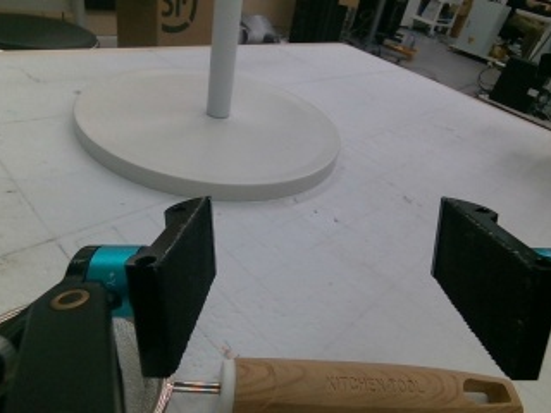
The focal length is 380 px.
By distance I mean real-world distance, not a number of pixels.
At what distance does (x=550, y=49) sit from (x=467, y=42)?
187.8 centimetres

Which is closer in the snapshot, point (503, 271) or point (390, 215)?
point (503, 271)

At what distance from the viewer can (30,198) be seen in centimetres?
20.6

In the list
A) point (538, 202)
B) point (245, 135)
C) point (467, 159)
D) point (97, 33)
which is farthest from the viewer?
point (97, 33)

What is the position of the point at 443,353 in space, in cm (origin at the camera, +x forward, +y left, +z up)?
(17.5, -8.1, -7.1)

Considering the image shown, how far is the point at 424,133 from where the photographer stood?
0.409 m

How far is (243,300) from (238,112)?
19.3 cm

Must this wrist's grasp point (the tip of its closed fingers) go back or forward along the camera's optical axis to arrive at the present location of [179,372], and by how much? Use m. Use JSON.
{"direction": "forward", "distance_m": 0.032}

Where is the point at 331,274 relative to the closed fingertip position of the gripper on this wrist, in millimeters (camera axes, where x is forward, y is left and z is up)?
(91, -17, -30)

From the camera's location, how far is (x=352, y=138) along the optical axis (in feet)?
1.163

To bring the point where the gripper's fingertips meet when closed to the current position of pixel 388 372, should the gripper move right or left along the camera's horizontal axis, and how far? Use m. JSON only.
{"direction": "right", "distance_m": 0.027}

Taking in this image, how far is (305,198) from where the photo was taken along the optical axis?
0.845 feet

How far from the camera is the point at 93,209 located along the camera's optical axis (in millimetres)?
209

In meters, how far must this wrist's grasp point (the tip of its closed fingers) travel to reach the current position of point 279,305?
0.079

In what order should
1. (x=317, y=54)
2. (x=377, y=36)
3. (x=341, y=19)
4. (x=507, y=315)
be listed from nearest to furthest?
(x=507, y=315)
(x=317, y=54)
(x=341, y=19)
(x=377, y=36)

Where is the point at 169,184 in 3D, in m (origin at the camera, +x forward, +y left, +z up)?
(0.231, 0.065, 0.013)

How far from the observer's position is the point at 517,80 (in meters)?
2.590

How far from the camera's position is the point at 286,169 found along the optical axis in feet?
0.865

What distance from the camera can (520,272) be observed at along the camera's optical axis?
7.0 cm

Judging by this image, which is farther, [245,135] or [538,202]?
[538,202]

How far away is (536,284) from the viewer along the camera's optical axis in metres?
0.066

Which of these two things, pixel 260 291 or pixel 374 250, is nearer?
pixel 260 291

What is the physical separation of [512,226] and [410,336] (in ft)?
0.543

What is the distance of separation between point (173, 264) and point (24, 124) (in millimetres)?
248

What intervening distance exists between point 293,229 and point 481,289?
0.493 ft

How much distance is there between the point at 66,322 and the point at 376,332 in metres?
0.148

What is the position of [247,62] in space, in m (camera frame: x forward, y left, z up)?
(0.481, 0.036, 0.185)
